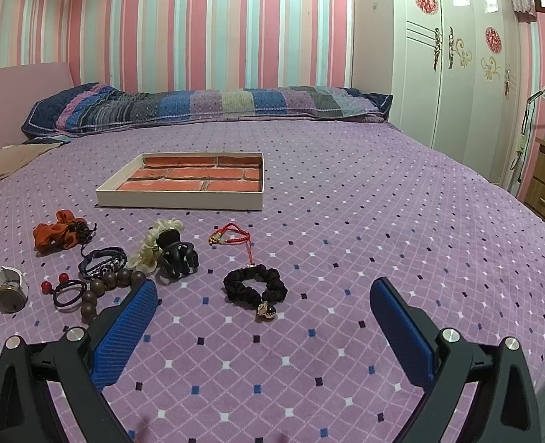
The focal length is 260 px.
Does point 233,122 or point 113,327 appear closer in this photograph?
point 113,327

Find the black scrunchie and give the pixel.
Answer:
(255, 287)

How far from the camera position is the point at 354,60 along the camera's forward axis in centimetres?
166.5

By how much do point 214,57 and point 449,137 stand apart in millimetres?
1803

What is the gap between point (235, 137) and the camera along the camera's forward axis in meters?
0.93

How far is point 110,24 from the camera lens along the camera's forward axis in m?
1.24

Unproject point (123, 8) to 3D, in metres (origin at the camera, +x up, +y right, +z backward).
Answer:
(1.613, -1.122, -1.197)

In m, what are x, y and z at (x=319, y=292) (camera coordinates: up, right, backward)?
(-0.081, 0.053, -0.284)

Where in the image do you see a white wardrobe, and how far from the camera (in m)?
(449, 59), 1.157 m

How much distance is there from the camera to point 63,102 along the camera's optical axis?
43.40 inches

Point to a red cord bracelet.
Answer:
(230, 234)

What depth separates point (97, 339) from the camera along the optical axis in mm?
63

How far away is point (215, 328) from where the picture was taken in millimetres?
236

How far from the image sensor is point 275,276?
0.944ft

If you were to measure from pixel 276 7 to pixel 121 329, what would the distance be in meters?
2.09

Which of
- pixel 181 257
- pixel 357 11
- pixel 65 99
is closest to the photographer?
pixel 181 257

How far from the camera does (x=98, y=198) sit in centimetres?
42.8

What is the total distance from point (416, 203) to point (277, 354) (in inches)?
17.37

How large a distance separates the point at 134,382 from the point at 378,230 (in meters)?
0.39

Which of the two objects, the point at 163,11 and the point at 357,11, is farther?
the point at 357,11
